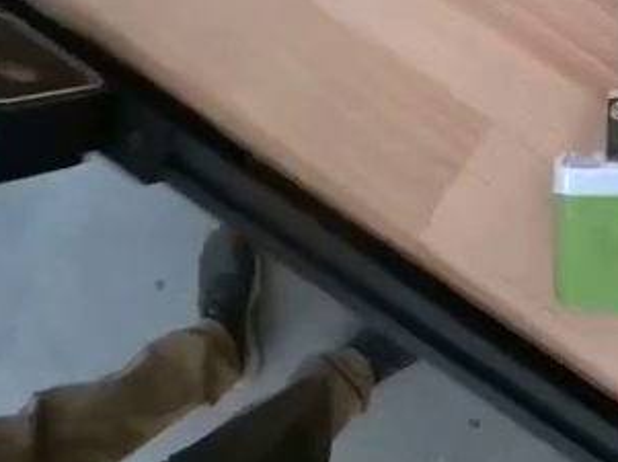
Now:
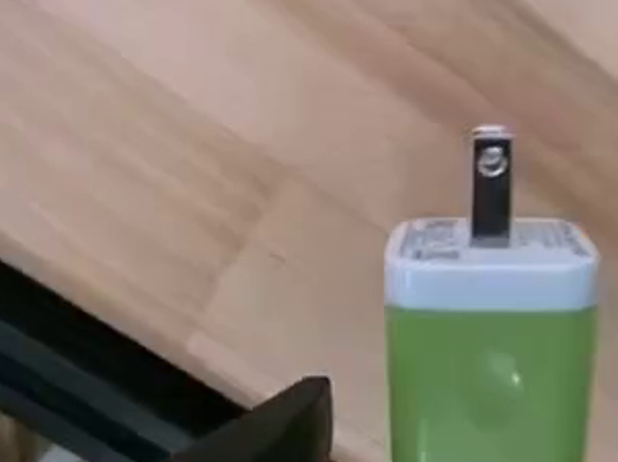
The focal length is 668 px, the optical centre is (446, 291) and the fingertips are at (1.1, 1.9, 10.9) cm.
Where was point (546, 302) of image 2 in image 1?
out of view
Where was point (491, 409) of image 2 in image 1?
[613, 256]
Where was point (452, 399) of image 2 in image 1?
[589, 249]
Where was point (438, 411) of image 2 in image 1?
[580, 256]
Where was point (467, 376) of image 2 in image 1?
[599, 235]
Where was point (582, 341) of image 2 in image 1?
out of view
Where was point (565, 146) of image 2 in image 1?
out of view
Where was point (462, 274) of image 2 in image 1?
[600, 174]
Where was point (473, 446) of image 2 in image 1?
[601, 279]
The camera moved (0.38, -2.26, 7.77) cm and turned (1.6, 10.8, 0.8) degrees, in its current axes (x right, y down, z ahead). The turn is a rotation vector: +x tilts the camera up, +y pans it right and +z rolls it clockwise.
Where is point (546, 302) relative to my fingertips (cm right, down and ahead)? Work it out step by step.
Match in image 1: out of view, so can't triangulate
Depth by eye ≈ 9.8 cm
Right of the camera = (x − centre x) × depth ÷ focal length = (546 − 446) × 9.8 ÷ 668 = 1.5 cm
Down from the camera = (y − centre y) × depth ÷ focal length = (302 − 291) × 9.8 ÷ 668 = 0.2 cm
From the fingertips = (right, down, depth) − fingertips = (1.5, 0.2, 9.8) − (1.1, 1.9, 10.9) = (0.4, -1.7, -1.1) cm
Is that point where the fingertips would close? no
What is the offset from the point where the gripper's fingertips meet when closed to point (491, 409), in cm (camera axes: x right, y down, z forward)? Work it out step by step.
Match in image 1: (613, 256)
Lens distortion: small
Corrected for the turn = (613, 256) rotated by (-1.6, -10.8, -0.8) degrees = (483, 274)
Parallax in y = 274 − 409 = -135 px
Pixels from centre = 274 − 291 = -17 px
Depth = (focal length × move down − pixels from centre × move ahead) ÷ parallax = (668 × (-2.26) − (-17) × 7.77) ÷ (-135) = (-1509.68 − (-132.09)) ÷ (-135) = -1377.59 ÷ (-135) = 10.2 cm
Right of the camera = (x − centre x) × depth ÷ focal length = (491 − 446) × 10.2 ÷ 668 = 0.7 cm
Down from the camera = (y − centre y) × depth ÷ focal length = (409 − 291) × 10.2 ÷ 668 = 1.8 cm
From the fingertips = (right, down, depth) − fingertips = (0.7, 1.8, 10.2) − (1.1, 1.9, 10.9) = (-0.4, -0.1, -0.7) cm
Is that point where the fingertips would close? yes
